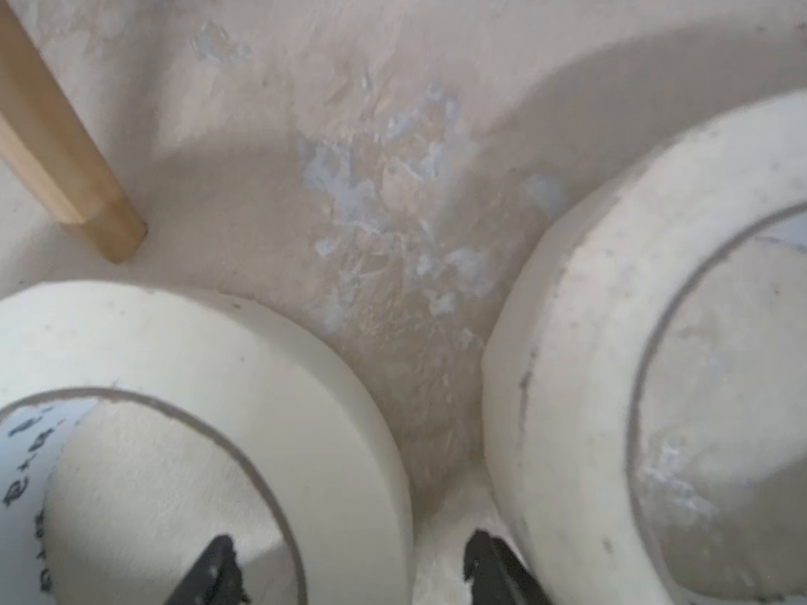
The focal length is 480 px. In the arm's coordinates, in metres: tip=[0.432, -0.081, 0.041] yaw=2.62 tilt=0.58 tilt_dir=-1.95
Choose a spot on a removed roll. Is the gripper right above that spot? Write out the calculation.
Removed roll: pixel (124, 348)
Spot straight below the gripper: (360, 570)
Error right in the image ≈ -0.042 m
Error up in the image ≈ 0.039 m
Image right, in the arm's axes = (cos(yaw), sin(yaw)) = (cos(2.62), sin(2.62)) = (-0.867, 0.498)
Image up, in the arm's axes = (-sin(yaw), cos(yaw)) = (-0.498, -0.867)
Move = error right × image right + error up × image up = -0.042 × (-0.867, 0.498) + 0.039 × (-0.498, -0.867) = (0.017, -0.055) m
New position = tip + move = (0.432, -0.081) + (0.017, -0.055) = (0.449, -0.136) m
Distance to move = √(0.017² + (-0.055)²) = 0.058 m
Lined up (within 0.02 m)? 0.058 ≥ 0.02, so no
